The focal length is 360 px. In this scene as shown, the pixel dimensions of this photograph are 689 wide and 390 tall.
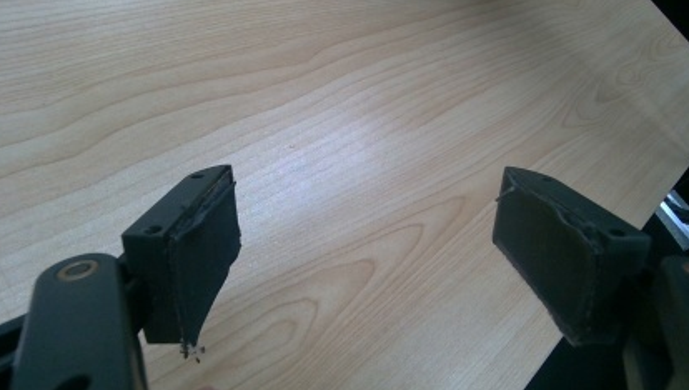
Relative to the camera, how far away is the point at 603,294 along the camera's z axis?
0.246 feet

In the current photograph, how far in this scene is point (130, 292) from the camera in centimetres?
6.7

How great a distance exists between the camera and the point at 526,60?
31.7 centimetres

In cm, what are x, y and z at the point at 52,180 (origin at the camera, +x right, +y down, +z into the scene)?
(-12.0, -0.6, 14.6)

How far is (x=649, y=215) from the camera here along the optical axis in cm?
29.7

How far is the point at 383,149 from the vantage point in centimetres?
21.8

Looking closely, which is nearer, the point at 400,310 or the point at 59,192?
the point at 59,192

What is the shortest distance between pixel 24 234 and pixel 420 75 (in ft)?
0.77

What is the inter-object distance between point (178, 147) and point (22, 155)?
0.06m

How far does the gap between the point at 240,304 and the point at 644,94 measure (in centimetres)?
45.2

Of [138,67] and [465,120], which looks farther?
[465,120]

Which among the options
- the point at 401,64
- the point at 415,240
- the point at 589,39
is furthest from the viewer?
the point at 589,39

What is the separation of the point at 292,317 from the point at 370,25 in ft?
0.67

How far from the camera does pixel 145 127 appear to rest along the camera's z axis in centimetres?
16.9

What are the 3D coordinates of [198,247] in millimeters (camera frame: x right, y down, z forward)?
(-33, 12, 81)

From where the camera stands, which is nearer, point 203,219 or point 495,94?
point 203,219

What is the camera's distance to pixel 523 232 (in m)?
0.10

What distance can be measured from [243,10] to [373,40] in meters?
0.09

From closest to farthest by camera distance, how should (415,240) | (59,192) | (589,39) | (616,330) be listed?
1. (616,330)
2. (59,192)
3. (415,240)
4. (589,39)

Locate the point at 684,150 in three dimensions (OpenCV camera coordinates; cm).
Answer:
(34.4, -4.5, 36.3)

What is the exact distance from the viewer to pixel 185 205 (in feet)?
0.26

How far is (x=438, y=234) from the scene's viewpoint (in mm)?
208

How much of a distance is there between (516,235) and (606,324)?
0.100 ft
